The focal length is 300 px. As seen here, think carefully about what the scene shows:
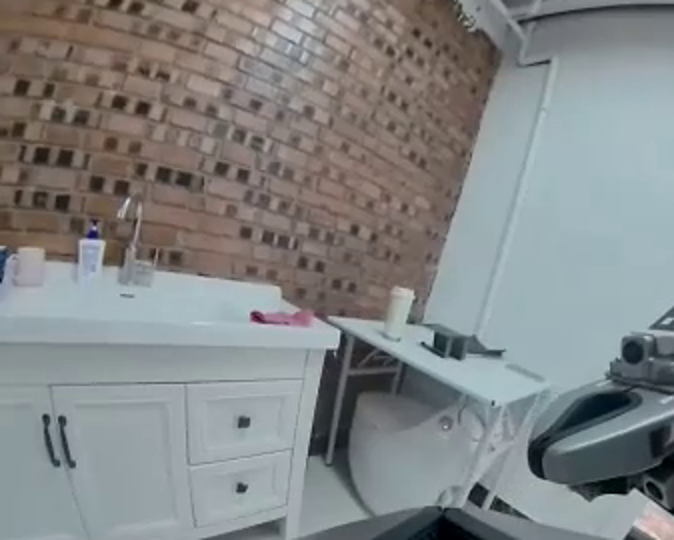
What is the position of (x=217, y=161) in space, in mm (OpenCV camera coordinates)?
(-437, -398, 1144)

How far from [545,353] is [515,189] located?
0.92 metres

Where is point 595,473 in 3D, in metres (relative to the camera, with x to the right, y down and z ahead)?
(0.130, 0.101, 0.093)

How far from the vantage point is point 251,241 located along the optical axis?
1248 millimetres

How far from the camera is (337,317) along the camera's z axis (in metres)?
1.43

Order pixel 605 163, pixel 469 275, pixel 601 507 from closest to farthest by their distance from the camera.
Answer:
pixel 601 507 → pixel 605 163 → pixel 469 275

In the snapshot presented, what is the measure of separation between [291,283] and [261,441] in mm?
710

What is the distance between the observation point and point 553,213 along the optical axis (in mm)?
1269

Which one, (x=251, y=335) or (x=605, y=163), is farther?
(x=605, y=163)

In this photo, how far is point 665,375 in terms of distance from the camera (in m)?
0.11

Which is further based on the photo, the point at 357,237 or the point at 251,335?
the point at 357,237

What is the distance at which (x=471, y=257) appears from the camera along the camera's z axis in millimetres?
1629

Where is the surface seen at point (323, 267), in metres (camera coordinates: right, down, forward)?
(-0.064, -0.014, 1.434)

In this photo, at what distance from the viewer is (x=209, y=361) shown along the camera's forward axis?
709 millimetres

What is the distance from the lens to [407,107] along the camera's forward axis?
1.52 metres

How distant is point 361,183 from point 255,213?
1.682ft

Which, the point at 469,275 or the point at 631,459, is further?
the point at 469,275

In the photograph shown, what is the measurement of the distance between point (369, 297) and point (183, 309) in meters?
0.93

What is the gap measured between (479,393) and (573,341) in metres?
0.74

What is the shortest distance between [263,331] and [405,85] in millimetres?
1412

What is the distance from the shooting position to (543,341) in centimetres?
113.8

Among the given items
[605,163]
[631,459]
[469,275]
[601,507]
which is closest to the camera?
[631,459]

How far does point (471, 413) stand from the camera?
87.0cm
